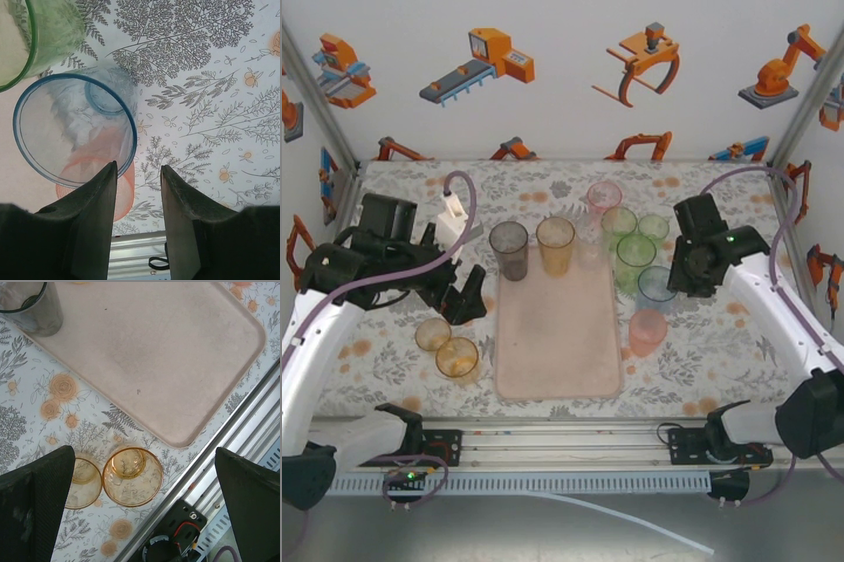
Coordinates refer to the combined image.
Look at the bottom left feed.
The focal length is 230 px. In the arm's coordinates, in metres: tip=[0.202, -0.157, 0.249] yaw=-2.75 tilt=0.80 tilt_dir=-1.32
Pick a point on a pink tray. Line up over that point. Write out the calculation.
Pink tray: at (150, 358)
Going straight down, the gripper lands at: (125, 422)
Error right in the image ~ 0.042 m
Error up in the image ~ 0.107 m
Image right, in the arm's axes = (cos(yaw), sin(yaw)) = (cos(-2.75), sin(-2.75)) = (-0.924, -0.382)
Image up, in the arm's axes = (-sin(yaw), cos(yaw)) = (0.382, -0.924)
Move = error right * image right + error up * image up = 0.042 * (-0.924, -0.382) + 0.107 * (0.382, -0.924) = (0.002, -0.115) m
Target = tip + move = (0.202, -0.157) + (0.002, -0.115) = (0.204, -0.272) m
Length of the move = sqrt(0.002**2 + (-0.115)**2) = 0.115 m
Already lined up (within 0.02 m)? 0.115 >= 0.02, so no
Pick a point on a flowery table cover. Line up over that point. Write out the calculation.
Flowery table cover: at (4, 416)
Going straight down, the gripper lands at: (125, 422)
Error right in the image ~ -0.192 m
Error up in the image ~ 0.013 m
Image right, in the arm's axes = (cos(yaw), sin(yaw)) = (cos(-2.75), sin(-2.75)) = (-0.924, -0.382)
Image up, in the arm's axes = (-sin(yaw), cos(yaw)) = (0.382, -0.924)
Move = error right * image right + error up * image up = -0.192 * (-0.924, -0.382) + 0.013 * (0.382, -0.924) = (0.182, 0.061) m
Target = tip + move = (0.202, -0.157) + (0.182, 0.061) = (0.384, -0.096) m
Length of the move = sqrt(0.182**2 + 0.061**2) = 0.192 m
Already lined up (within 0.02 m)? 0.192 >= 0.02, so no
